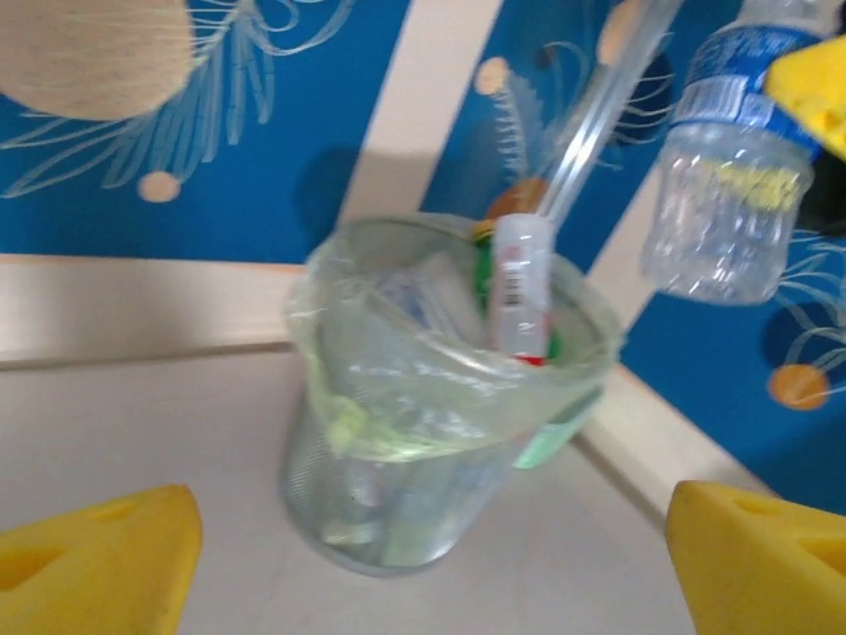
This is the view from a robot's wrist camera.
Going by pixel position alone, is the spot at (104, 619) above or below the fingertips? below
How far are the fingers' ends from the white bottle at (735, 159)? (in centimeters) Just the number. 23.0
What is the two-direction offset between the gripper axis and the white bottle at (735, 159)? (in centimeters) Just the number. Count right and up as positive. (14.1, 3.4)
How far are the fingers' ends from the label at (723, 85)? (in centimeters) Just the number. 24.1
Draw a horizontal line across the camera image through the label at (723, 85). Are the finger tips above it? no
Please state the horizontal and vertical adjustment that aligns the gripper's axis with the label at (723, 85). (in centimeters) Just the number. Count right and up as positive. (13.4, 6.5)
